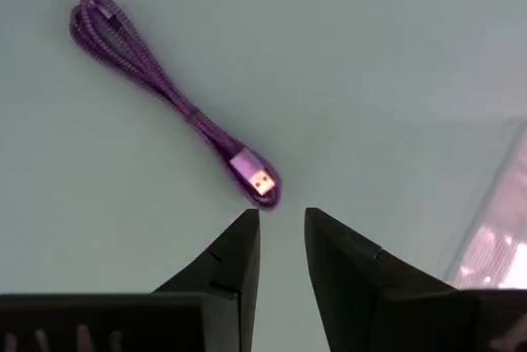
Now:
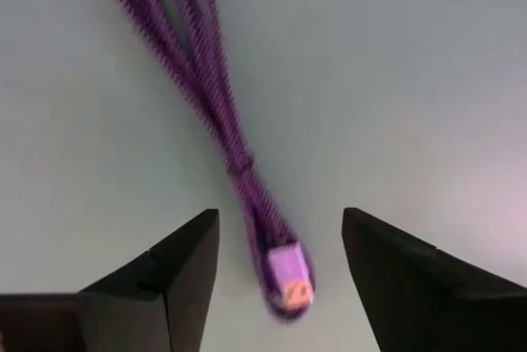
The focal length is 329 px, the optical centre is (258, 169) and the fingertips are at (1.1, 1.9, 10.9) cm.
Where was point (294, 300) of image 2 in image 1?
[262, 186]
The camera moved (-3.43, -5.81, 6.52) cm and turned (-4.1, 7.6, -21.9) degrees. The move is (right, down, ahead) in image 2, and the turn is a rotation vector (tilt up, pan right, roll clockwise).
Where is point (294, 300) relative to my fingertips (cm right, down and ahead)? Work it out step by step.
In image 1: (262, 186)
Lens distortion: small
With the camera's turn undone = (262, 186) rotated by (4.1, -7.6, 21.9) degrees = (217, 155)
Disparity in y = 155 - 300 = -145 px
Pixels from centre = 155 - 169 = -14 px
Depth = (focal length · move down - pixels from centre · move ahead) / disparity = (329 · (-5.81) - (-14) · 6.52) / (-145) = (-1911.49 - (-91.28)) / (-145) = -1820.21 / (-145) = 12.6 cm
Right of the camera = (x - centre x) · depth / focal length = (294 - 258) · 12.6 / 329 = 1.4 cm
Down from the camera = (y - centre y) · depth / focal length = (300 - 169) · 12.6 / 329 = 5.0 cm
From the fingertips = (right, down, depth) - fingertips = (1.4, 5.0, 12.6) - (1.1, 1.9, 10.9) = (0.3, 3.1, 1.7) cm
Between the fingers? no
